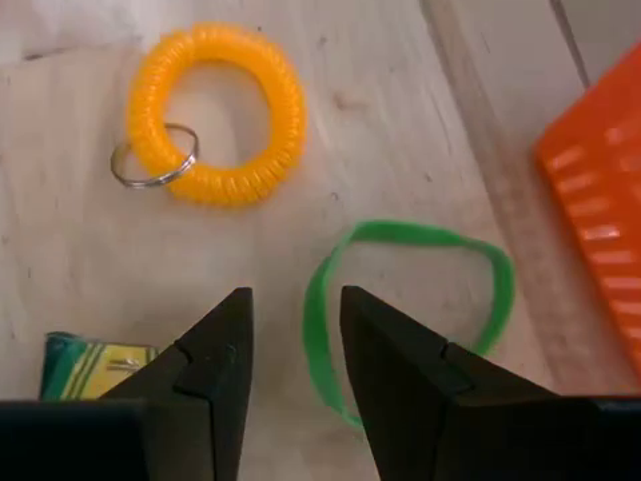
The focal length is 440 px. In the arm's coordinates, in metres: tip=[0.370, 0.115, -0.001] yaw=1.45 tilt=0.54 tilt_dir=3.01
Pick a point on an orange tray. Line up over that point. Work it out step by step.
Orange tray: at (616, 148)
Going straight down, the gripper lands at: (303, 312)
Offset right in the image ≈ 0.069 m
Offset up in the image ≈ 0.036 m
Image right, in the arm's axes = (cos(yaw), sin(yaw)) = (cos(1.45), sin(1.45)) = (0.121, 0.993)
Image up, in the arm's axes = (-sin(yaw), cos(yaw)) = (-0.993, 0.121)
Move = offset right · image right + offset up · image up = 0.069 · (0.121, 0.993) + 0.036 · (-0.993, 0.121) = (-0.027, 0.073) m
Goal = tip + move = (0.370, 0.115) + (-0.027, 0.073) = (0.343, 0.188) m
Length of the move = √((-0.027)² + 0.073²) = 0.078 m
Lined up to begin with (within 0.02 m)? 0.078 ≥ 0.02, so no
